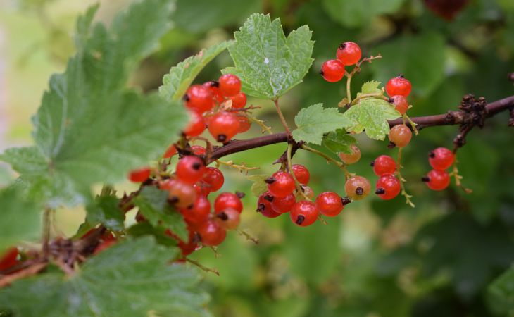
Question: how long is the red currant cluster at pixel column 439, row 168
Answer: Around 1.4 cm

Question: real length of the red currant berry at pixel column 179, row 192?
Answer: Around 1.0 cm

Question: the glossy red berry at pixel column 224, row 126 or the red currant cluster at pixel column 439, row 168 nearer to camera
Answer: The glossy red berry

